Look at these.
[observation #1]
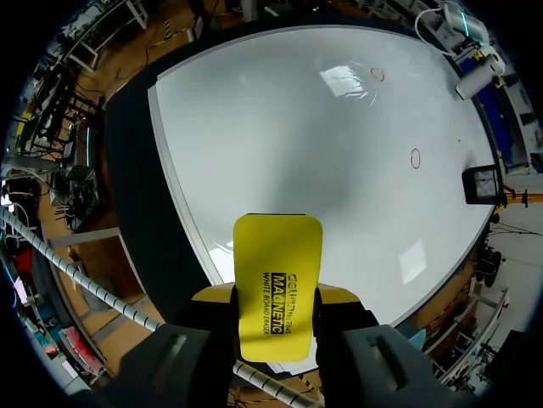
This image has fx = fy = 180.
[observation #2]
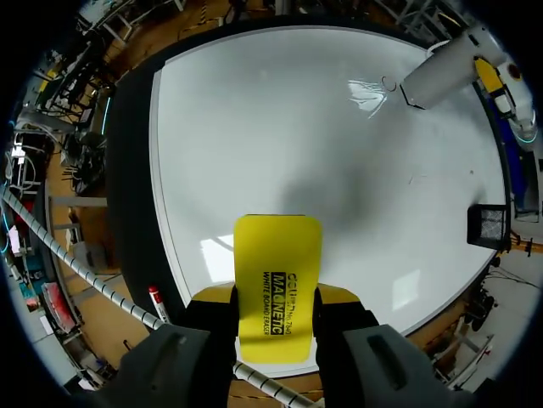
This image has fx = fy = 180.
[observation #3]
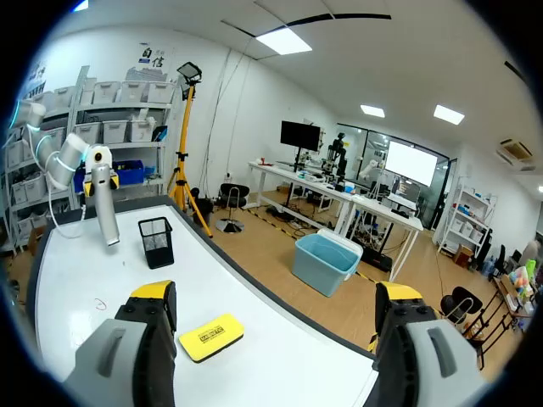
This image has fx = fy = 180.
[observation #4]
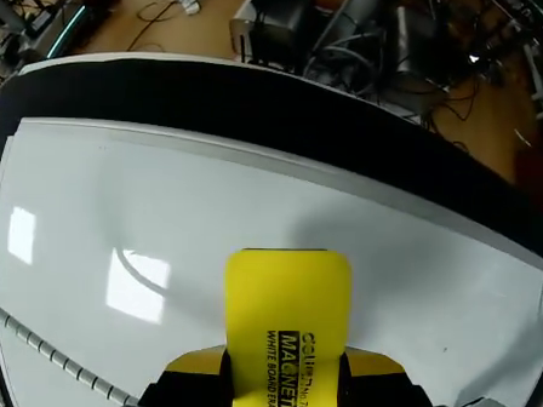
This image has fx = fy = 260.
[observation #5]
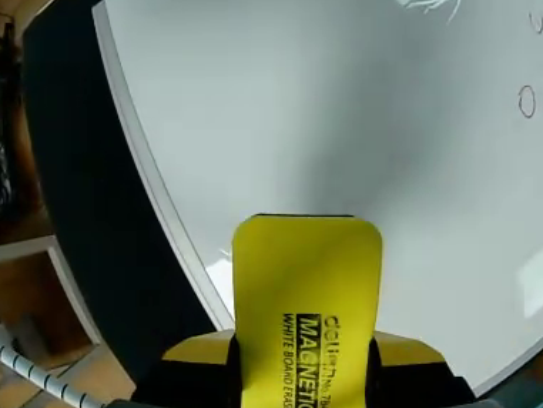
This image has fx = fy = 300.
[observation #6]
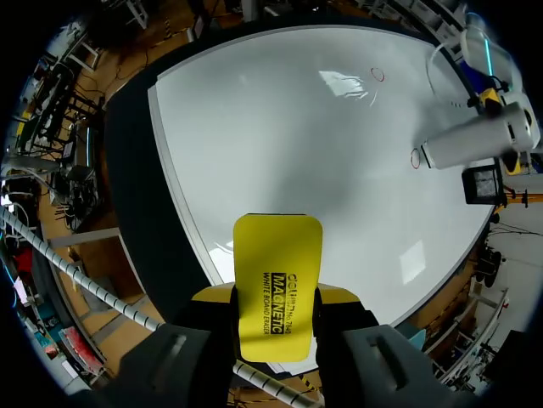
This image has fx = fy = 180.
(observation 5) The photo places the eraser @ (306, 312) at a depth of 87 mm.
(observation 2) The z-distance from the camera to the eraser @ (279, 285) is 91 mm.
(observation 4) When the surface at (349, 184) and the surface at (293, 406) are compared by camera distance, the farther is the surface at (349, 184).
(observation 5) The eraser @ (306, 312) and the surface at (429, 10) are 278 mm apart.
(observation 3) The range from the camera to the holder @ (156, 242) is 332 mm.
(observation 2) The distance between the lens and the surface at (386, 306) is 197 mm.
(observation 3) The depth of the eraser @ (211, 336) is 217 mm.
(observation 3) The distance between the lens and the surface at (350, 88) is 2860 mm.
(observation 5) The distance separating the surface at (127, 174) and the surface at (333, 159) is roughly 175 mm.
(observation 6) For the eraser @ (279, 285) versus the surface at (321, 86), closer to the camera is the eraser @ (279, 285).
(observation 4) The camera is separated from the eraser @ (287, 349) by 83 mm.
